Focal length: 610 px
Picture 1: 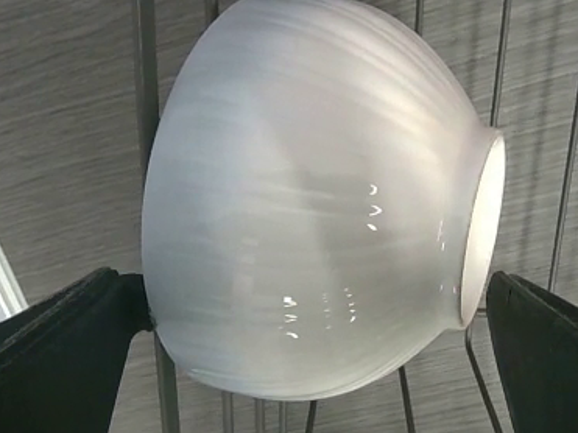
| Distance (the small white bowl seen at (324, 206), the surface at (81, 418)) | 6.5 centimeters |
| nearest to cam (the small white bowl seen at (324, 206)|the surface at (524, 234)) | the small white bowl seen at (324, 206) |
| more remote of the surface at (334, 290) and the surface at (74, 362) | the surface at (334, 290) |
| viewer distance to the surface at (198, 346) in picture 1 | 14.9 centimeters |
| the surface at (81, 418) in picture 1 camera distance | 11.9 centimeters |
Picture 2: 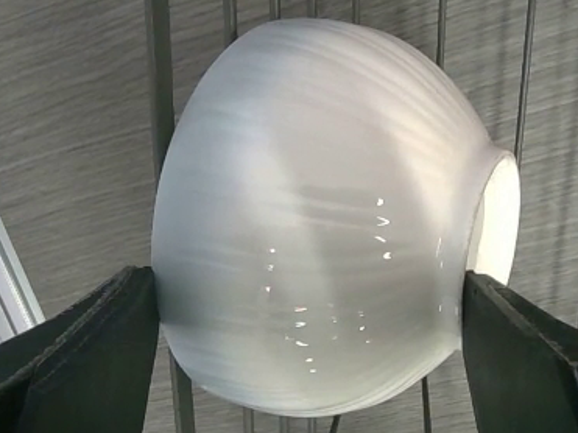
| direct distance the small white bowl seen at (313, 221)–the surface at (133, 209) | 16.6 centimeters |
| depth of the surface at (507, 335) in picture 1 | 13.4 centimeters |
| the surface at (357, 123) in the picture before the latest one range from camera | 13.8 centimeters |
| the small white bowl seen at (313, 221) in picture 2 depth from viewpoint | 13.2 centimeters |
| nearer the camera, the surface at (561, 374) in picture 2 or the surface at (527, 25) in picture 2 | the surface at (561, 374) in picture 2 |
